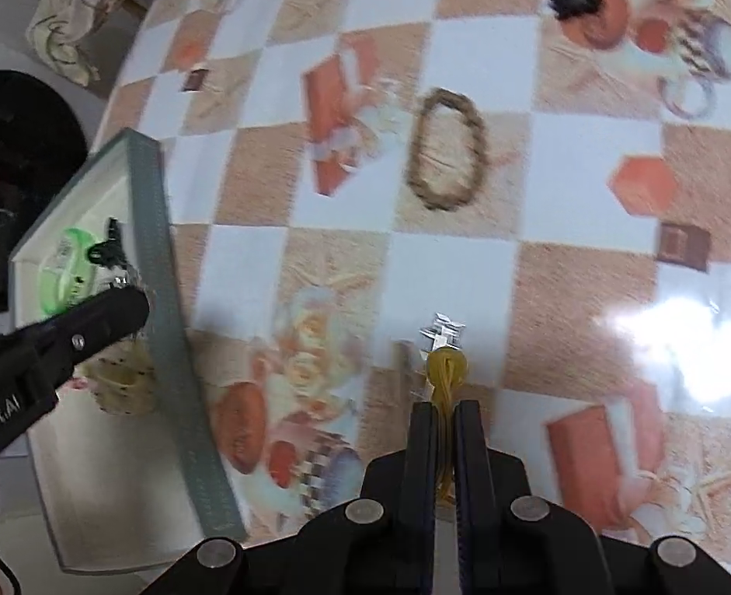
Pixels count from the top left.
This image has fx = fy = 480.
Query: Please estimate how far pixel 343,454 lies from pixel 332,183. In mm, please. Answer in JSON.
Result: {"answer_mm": 143}
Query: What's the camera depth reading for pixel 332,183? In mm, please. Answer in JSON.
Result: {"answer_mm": 257}
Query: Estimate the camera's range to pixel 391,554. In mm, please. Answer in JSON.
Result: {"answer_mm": 68}
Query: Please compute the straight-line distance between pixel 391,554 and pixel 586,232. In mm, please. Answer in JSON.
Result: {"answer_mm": 170}
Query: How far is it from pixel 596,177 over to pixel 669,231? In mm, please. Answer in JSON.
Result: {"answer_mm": 41}
